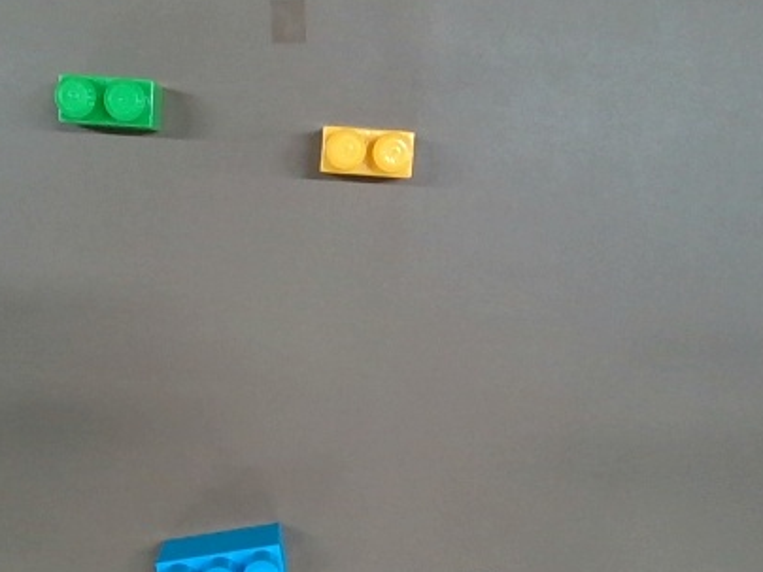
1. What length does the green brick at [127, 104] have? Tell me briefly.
Maybe 2.7 in.
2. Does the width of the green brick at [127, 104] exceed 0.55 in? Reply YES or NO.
YES
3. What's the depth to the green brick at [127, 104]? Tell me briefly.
Somewhere near 18.8 in.
